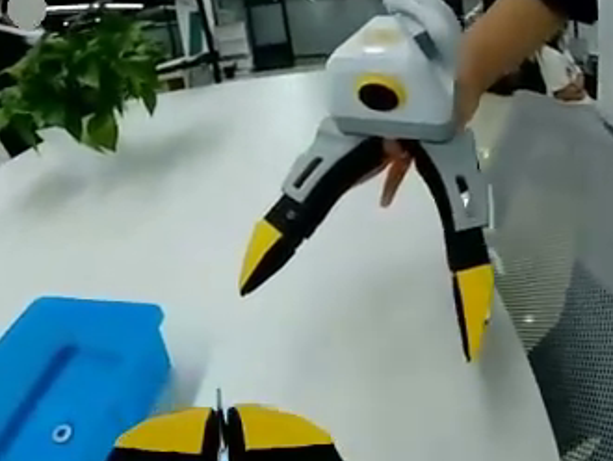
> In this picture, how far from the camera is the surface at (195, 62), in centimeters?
The depth is 190cm.
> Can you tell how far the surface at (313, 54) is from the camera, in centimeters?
550cm.
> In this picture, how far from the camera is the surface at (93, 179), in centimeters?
Depth: 68cm.
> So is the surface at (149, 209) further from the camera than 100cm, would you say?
Nope
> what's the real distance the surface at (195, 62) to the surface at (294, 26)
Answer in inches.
approx 157in
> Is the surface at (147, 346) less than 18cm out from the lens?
Nope
